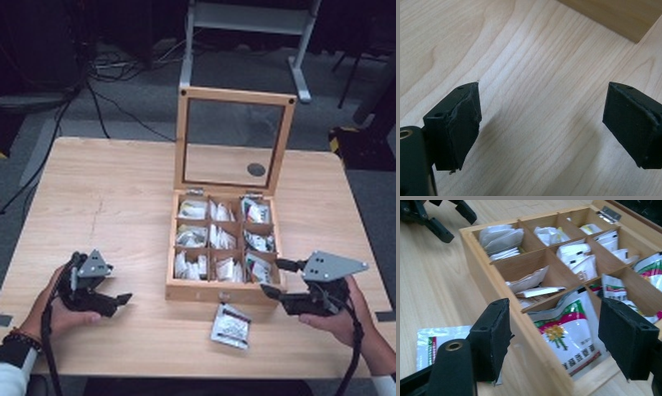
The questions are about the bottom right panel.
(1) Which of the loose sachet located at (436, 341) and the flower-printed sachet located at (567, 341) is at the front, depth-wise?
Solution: The flower-printed sachet is in front.
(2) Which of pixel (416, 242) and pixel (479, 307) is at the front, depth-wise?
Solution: Pixel (479, 307) is in front.
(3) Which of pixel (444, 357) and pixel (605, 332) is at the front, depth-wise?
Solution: Pixel (444, 357) is in front.
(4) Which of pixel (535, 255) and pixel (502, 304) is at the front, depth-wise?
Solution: Pixel (502, 304) is in front.
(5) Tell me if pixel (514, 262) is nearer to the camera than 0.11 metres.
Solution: No
